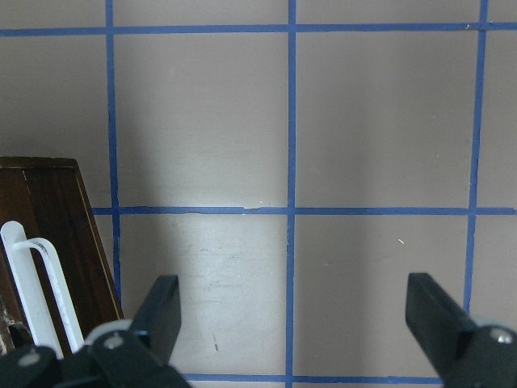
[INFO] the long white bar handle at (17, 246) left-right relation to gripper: left
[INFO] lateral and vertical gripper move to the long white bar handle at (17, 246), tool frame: left: 0.244 m; down: 0.049 m
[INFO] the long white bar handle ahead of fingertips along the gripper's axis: 0.177 m
